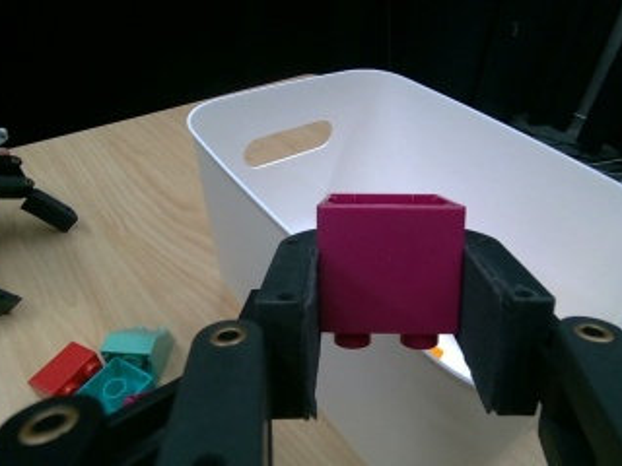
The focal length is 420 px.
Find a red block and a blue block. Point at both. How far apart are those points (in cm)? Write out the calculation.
Red block: at (74, 364), depth ≈ 25.3 cm
Blue block: at (121, 381), depth ≈ 25.9 cm
Gap across the image ≈ 2.8 cm
Depth gap = 25.9 - 25.3 = 0.6 cm
Distance = sqrt(gap across the image^2 + depth gap^2) = sqrt(2.8^2 + 0.6^2) = 2.9 cm
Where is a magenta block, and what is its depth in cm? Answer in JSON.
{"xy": [389, 235], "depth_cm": 9.0}
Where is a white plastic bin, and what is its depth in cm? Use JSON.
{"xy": [589, 235], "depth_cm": 26.3}
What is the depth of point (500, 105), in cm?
188.7
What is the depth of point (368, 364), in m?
0.183
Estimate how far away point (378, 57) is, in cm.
149.0
